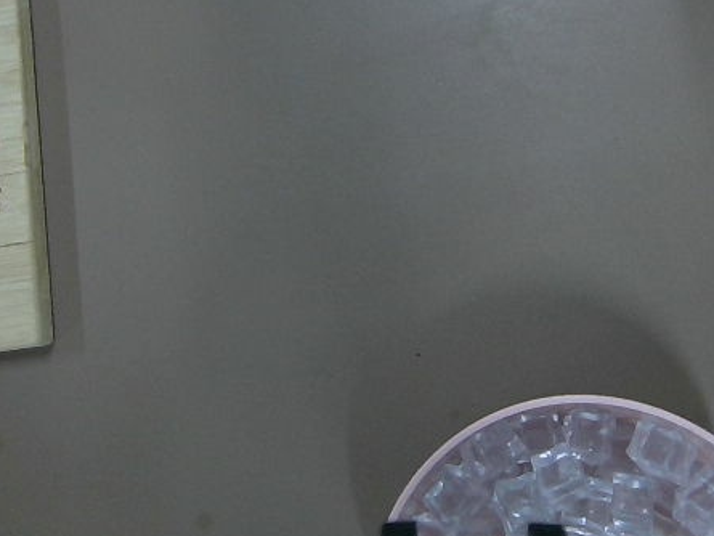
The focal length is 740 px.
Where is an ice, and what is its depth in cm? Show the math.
Position in the image: (661, 451)
Edges: (631, 442), (694, 461)
Span in pixels = √((694 - 631)² + (461 - 442)²) = 66 px
True span ≈ 3.0 cm
Distance from the camera = focal length × true span / span in pixels = 740 × 3.0 / 66 = 33.6 cm
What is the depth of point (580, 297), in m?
0.43
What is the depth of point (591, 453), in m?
0.37
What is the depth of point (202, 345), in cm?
45.4
